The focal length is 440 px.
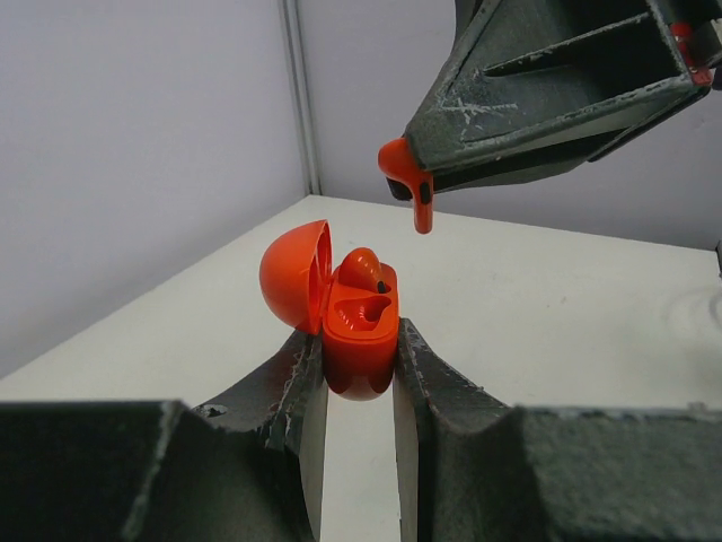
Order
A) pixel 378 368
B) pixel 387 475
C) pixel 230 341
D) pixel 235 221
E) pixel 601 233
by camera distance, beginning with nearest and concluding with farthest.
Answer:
pixel 378 368 → pixel 387 475 → pixel 230 341 → pixel 601 233 → pixel 235 221

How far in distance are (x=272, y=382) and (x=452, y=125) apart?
0.081 meters

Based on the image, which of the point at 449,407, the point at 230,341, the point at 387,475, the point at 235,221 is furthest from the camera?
the point at 235,221

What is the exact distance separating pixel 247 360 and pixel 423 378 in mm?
432

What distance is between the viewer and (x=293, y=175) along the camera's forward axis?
2.983ft

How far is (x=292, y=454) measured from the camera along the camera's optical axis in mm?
76

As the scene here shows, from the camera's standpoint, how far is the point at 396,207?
33.02 inches

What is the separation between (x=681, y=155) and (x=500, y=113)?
65.6 centimetres

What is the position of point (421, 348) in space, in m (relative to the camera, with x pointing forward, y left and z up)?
(0.113, -0.015, -0.019)

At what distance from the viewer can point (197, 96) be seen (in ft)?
2.216

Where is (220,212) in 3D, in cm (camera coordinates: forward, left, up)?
(75.7, 24.2, 10.7)

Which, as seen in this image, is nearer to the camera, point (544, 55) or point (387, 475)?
point (544, 55)

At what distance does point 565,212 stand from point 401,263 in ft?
1.000

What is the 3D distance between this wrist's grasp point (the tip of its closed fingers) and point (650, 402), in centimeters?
37.6

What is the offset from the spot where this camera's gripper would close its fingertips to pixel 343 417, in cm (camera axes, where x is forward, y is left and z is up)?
(26.5, 1.7, -11.5)

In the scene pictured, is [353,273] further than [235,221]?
No

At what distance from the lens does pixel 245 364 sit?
1.603 feet

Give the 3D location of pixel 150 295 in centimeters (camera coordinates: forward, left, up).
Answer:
(63.0, 30.2, -2.8)

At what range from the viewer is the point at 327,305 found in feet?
0.406

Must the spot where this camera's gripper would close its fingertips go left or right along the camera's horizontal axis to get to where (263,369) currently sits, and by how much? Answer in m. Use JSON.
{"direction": "left", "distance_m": 0.022}

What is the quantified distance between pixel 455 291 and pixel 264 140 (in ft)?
1.543

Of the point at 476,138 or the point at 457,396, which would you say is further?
the point at 476,138

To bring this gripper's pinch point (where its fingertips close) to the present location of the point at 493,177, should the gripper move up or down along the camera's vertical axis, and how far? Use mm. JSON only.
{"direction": "up", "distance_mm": 50}

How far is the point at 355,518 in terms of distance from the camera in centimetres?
32.9

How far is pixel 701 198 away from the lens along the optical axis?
630 millimetres

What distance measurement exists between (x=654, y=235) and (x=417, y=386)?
0.746 m

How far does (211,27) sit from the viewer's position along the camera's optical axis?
672 millimetres
